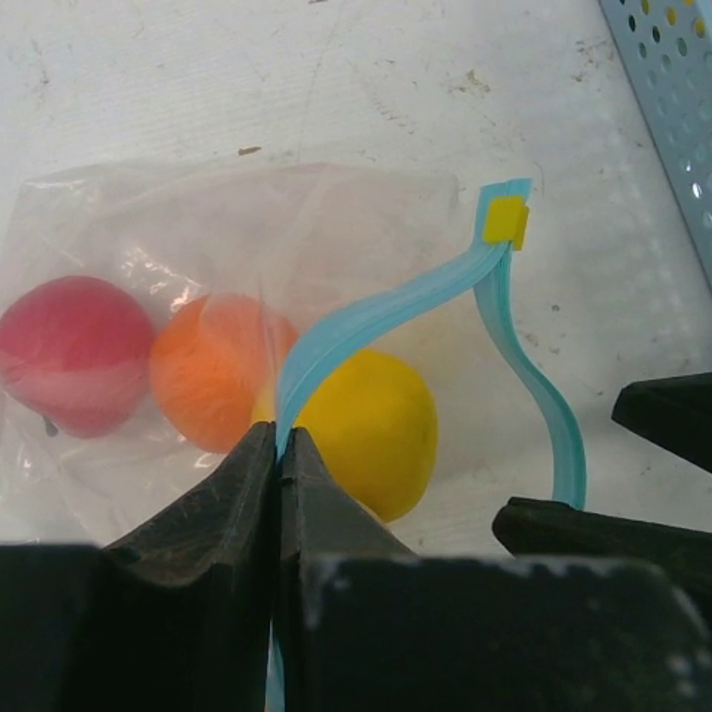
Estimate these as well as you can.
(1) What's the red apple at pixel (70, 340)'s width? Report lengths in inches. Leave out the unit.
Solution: 3.0
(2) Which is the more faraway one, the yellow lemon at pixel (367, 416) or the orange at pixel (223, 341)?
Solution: orange
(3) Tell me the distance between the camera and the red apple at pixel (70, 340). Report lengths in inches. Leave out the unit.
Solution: 11.2
